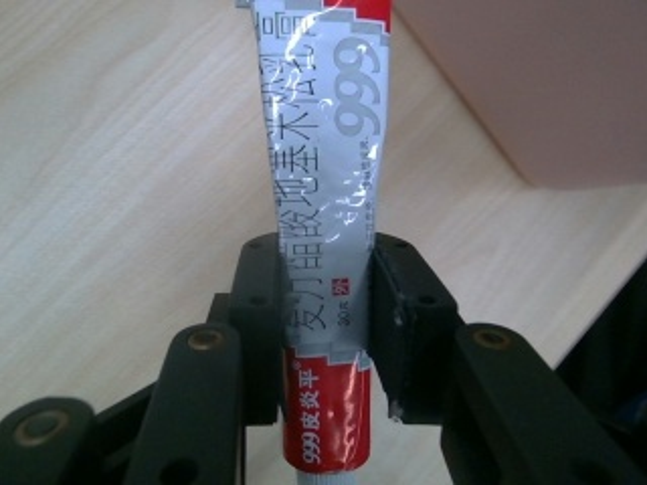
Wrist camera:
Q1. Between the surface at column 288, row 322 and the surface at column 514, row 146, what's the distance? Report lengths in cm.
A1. Around 15.7 centimetres.

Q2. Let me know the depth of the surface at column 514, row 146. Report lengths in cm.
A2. About 20.6 centimetres.

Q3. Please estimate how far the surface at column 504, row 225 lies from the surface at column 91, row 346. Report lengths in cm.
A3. Approximately 19.6 centimetres.

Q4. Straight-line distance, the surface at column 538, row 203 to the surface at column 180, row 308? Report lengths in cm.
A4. Somewhere around 18.2 centimetres.

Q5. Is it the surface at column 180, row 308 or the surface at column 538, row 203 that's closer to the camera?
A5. The surface at column 180, row 308.

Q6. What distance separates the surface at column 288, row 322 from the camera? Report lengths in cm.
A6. Its depth is about 9.6 centimetres.

